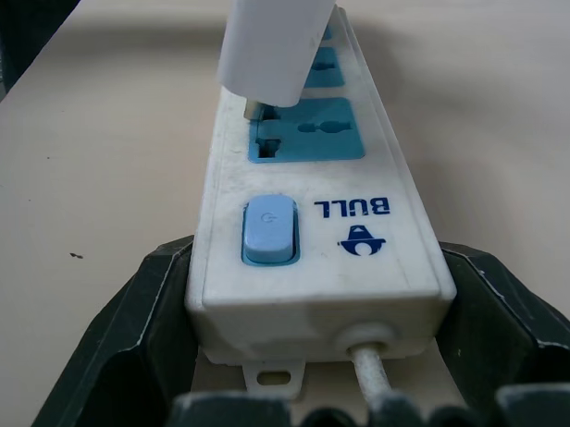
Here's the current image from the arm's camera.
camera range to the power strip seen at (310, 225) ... 8 centimetres.
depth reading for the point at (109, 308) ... 6 centimetres.
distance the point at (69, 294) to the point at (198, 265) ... 5 centimetres.
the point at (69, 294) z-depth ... 10 centimetres.
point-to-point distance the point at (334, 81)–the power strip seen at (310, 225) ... 7 centimetres.
